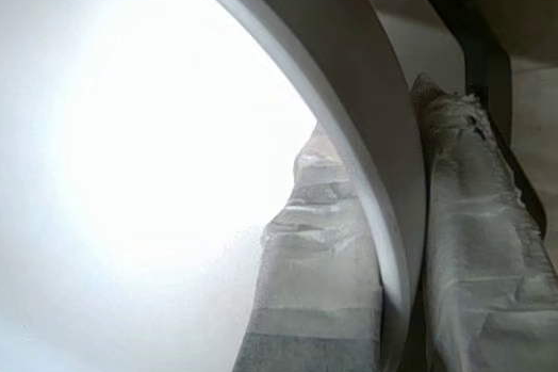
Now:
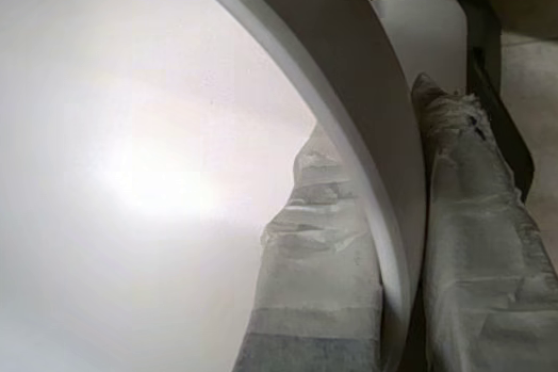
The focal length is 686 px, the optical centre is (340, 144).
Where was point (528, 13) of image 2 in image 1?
[539, 37]
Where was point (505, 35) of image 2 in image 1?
[515, 61]
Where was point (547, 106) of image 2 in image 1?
out of view
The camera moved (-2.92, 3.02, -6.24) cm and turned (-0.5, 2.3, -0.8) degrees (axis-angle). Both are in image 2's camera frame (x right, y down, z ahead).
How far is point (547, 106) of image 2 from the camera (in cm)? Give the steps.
Same point in image 1: out of view, so can't triangulate
Depth: about 70.5 cm
